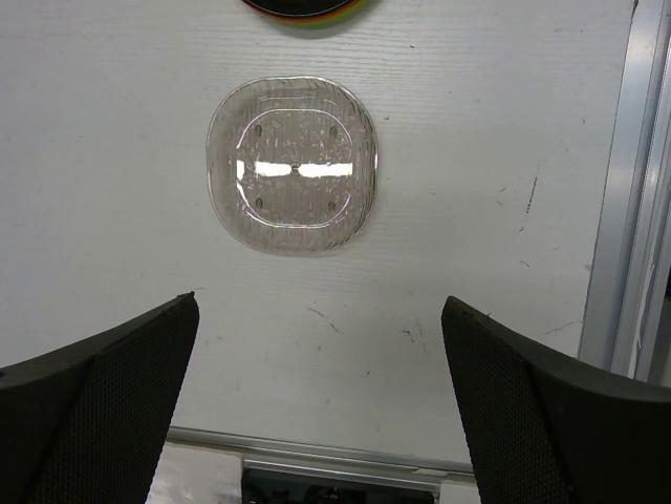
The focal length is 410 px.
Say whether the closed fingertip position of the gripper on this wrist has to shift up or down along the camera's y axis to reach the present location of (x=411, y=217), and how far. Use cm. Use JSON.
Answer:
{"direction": "up", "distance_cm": 5.1}

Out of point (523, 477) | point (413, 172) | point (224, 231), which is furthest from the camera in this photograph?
point (224, 231)

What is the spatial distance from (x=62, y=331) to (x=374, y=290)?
13.21 inches

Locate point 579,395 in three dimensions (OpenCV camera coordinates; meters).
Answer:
(0.039, 0.022, 0.065)

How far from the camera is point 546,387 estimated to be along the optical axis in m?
0.07

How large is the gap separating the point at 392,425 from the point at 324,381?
0.08 m

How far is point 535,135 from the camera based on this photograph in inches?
12.70

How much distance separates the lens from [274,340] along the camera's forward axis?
1.299 ft

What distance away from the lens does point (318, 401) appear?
15.87 inches

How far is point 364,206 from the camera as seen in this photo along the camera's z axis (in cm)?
35.5

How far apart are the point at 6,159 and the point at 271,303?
0.30 meters

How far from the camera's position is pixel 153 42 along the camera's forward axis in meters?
0.35

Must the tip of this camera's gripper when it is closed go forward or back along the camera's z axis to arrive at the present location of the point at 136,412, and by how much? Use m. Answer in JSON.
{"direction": "back", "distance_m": 0.045}

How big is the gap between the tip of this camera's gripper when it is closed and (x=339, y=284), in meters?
0.23

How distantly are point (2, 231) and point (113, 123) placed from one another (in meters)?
0.17

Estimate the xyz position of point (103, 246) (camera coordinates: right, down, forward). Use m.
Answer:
(-0.230, -0.012, 0.403)

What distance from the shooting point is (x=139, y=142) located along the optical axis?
37.4cm

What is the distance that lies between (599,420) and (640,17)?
357 mm

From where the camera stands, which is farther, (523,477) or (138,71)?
(138,71)

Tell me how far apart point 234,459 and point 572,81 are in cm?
46.4

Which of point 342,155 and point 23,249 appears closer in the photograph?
point 342,155

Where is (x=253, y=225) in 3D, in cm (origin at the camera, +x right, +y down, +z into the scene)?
(-7.5, -3.0, 37.4)

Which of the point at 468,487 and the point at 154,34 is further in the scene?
the point at 468,487

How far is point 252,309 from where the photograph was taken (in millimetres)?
392

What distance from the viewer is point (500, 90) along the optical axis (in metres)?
0.32

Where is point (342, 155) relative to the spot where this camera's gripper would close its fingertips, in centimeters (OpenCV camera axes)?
(1.2, -10.3, 19.9)

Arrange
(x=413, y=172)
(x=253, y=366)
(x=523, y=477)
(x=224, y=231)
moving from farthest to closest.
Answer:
(x=253, y=366), (x=224, y=231), (x=413, y=172), (x=523, y=477)
